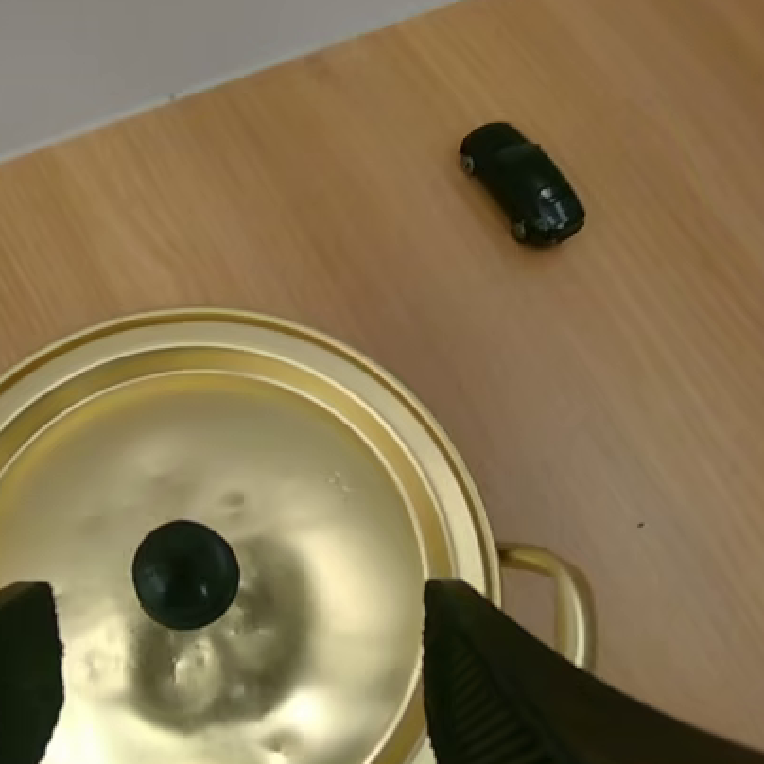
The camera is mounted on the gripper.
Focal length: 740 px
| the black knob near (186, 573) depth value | 6.9in |
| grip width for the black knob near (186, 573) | 1.0in |
